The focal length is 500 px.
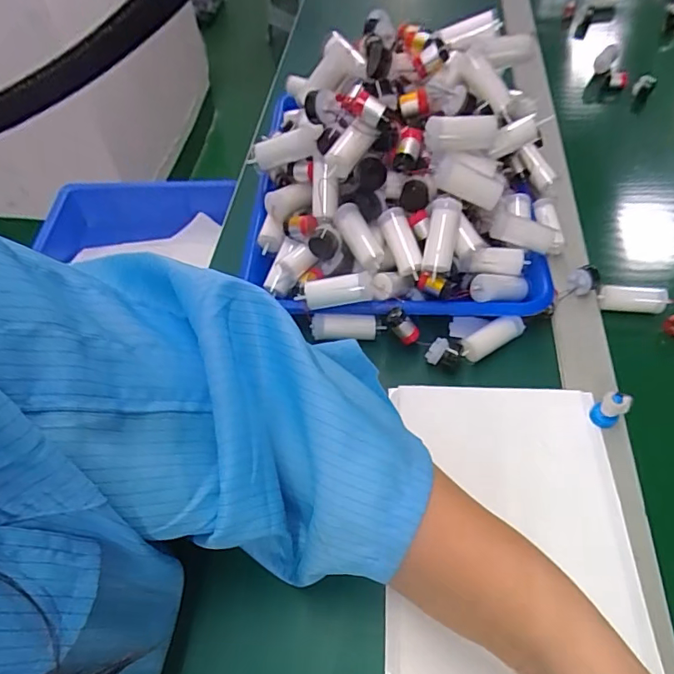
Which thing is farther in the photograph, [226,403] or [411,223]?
[411,223]

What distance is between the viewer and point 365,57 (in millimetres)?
419

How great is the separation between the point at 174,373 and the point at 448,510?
143mm

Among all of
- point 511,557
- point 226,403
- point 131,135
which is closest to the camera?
point 511,557

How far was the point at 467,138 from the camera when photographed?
1.234ft

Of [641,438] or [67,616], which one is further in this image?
[641,438]

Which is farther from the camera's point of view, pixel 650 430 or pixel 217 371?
pixel 650 430

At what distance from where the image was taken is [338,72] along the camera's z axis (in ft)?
1.38

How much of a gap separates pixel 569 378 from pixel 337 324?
18.2 centimetres

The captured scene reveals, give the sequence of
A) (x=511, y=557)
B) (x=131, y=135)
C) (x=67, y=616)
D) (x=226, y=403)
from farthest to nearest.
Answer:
(x=131, y=135), (x=226, y=403), (x=511, y=557), (x=67, y=616)

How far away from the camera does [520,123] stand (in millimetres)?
434

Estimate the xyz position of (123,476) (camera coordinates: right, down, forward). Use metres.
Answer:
(-0.087, 0.059, 0.201)

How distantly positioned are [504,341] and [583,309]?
0.09 m

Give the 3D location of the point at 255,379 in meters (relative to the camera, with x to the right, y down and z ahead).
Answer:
(-0.042, 0.025, 0.265)

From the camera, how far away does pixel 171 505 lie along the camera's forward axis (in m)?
0.21

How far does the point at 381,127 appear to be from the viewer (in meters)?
0.37

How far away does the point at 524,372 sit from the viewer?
375 mm

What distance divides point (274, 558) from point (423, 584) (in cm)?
10.2

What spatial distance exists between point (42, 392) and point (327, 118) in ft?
0.92

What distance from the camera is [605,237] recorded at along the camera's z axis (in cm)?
139.1

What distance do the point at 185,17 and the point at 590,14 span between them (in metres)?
1.23

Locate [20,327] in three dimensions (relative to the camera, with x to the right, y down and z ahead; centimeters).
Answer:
(-11.6, -0.1, 19.2)

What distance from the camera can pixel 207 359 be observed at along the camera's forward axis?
0.779 ft
